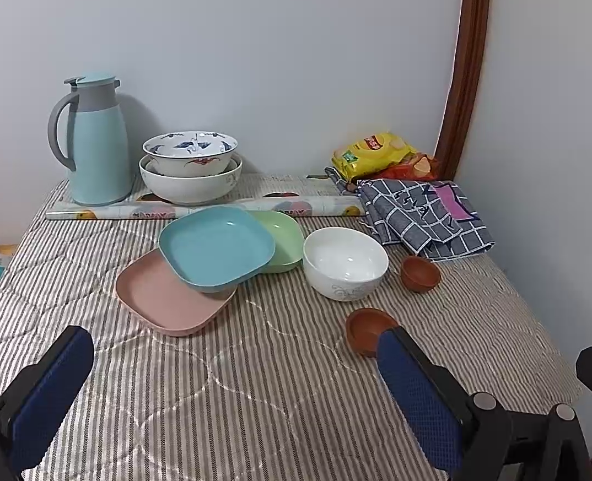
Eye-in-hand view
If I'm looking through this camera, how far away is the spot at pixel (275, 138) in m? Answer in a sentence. It's 0.736 m away.
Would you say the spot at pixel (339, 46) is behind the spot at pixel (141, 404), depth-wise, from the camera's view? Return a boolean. true
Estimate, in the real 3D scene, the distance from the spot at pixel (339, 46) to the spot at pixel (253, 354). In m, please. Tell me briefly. Straight line: 0.634 m.
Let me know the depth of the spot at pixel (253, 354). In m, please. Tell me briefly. Roughly 0.375 m.
